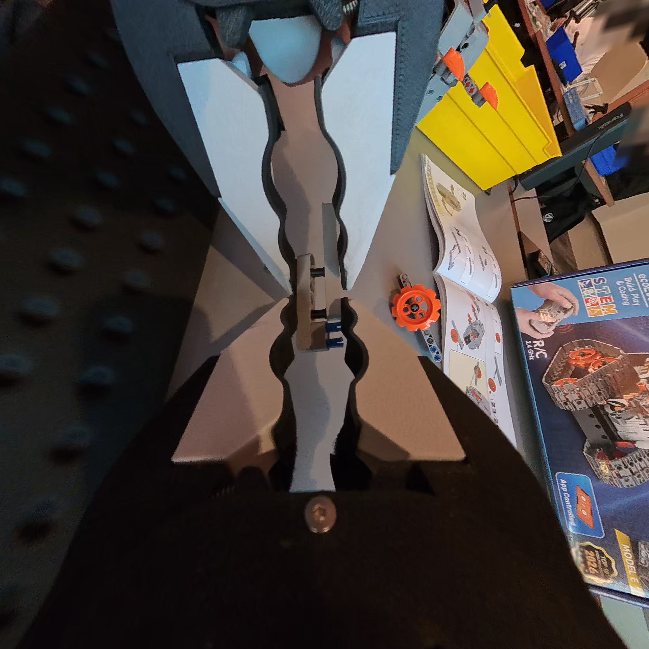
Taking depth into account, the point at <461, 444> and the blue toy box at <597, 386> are 13.5 inches apart.
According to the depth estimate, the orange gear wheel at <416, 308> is 9.0 inches from the camera.
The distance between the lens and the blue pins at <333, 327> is 5.4 inches.
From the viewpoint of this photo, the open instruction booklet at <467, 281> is 12.9 inches away.
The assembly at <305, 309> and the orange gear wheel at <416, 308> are 4.9 inches apart.
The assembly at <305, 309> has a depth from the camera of 5.6 inches.
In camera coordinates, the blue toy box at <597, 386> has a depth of 11.4 inches.
